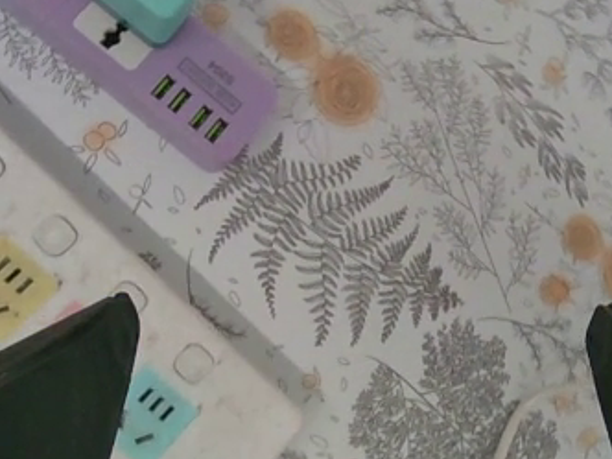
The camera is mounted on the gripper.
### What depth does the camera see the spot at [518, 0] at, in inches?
17.4 inches

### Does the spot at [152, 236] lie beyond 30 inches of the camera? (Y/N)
N

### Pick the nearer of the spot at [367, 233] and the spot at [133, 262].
the spot at [133, 262]

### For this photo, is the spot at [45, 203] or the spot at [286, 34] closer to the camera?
the spot at [45, 203]

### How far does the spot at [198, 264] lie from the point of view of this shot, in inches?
14.7 inches

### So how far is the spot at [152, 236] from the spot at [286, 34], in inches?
5.2 inches

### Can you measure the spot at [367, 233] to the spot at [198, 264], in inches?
3.7 inches

